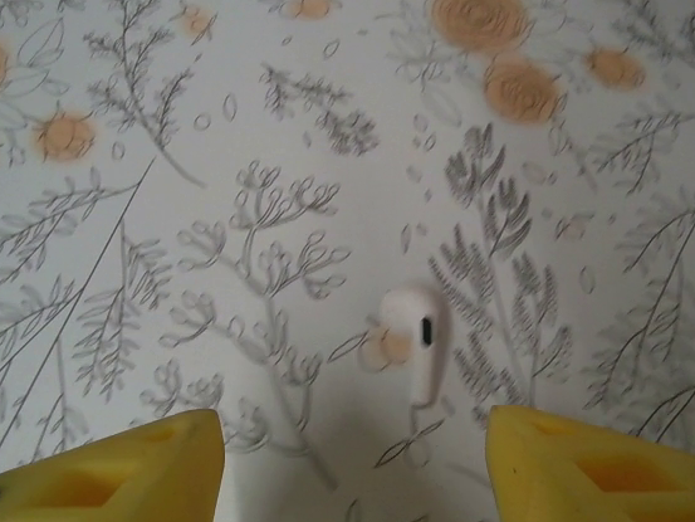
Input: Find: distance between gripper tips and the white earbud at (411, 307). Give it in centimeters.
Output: 5.8 cm.
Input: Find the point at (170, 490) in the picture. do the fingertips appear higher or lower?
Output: Higher.
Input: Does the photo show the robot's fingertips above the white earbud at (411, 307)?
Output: No.
